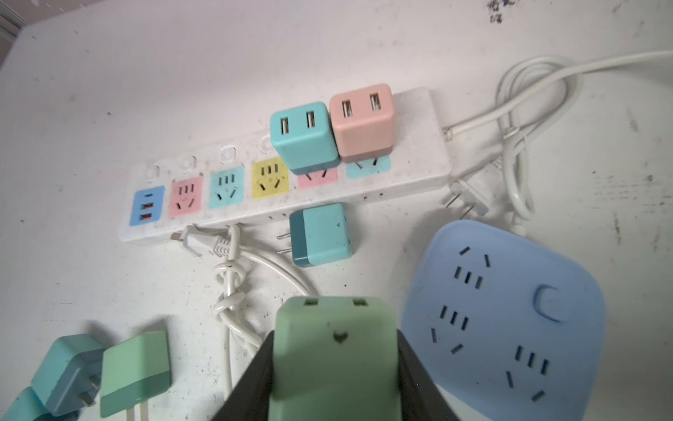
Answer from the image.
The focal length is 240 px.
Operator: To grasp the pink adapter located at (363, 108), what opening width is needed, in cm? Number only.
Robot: 3.9
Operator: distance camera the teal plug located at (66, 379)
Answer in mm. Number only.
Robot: 192
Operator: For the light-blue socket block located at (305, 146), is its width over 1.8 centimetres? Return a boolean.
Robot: true
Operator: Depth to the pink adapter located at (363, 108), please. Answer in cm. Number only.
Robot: 14.9
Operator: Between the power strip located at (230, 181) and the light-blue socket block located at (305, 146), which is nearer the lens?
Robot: light-blue socket block
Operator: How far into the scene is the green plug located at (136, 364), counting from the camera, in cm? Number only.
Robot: 18.4
